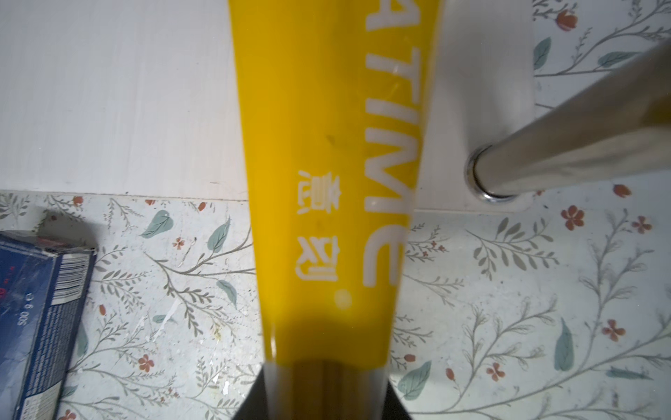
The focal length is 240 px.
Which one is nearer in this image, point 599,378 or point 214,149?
point 214,149

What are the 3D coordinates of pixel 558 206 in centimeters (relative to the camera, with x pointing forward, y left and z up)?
(18.1, -18.1, -0.2)

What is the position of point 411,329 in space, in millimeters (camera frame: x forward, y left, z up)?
(186, -70, -92)

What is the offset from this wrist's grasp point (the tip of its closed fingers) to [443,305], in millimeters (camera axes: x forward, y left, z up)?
(90, -96, -23)

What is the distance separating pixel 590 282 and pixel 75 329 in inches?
16.95

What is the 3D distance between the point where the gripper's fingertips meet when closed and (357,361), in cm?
4.6

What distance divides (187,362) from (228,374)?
1.51 inches

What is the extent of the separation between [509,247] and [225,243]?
0.765 feet

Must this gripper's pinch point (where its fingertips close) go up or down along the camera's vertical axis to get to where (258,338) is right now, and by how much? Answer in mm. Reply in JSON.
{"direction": "down", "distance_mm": 56}

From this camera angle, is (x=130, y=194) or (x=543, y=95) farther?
(x=543, y=95)

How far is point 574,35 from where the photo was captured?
190mm

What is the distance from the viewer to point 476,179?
12.6 centimetres

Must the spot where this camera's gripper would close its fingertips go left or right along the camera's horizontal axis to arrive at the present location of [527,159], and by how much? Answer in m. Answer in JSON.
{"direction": "right", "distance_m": 0.081}

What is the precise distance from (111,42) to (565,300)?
0.369 m

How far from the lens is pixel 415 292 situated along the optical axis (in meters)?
0.188

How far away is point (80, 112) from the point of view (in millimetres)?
160

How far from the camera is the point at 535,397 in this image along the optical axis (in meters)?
0.172

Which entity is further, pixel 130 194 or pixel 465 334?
pixel 465 334

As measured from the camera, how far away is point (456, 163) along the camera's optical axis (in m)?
0.129

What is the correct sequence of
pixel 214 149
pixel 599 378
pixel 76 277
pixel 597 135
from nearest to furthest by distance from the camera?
pixel 597 135, pixel 214 149, pixel 599 378, pixel 76 277

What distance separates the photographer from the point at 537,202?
0.600ft

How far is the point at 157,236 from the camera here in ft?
0.710

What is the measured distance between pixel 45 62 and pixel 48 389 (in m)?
0.246

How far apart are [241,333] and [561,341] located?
0.247 m

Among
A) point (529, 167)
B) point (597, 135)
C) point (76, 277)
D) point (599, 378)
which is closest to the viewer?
point (597, 135)

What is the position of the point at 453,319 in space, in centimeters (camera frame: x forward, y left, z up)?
(18.3, -10.1, -8.4)

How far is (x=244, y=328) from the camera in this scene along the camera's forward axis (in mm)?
201
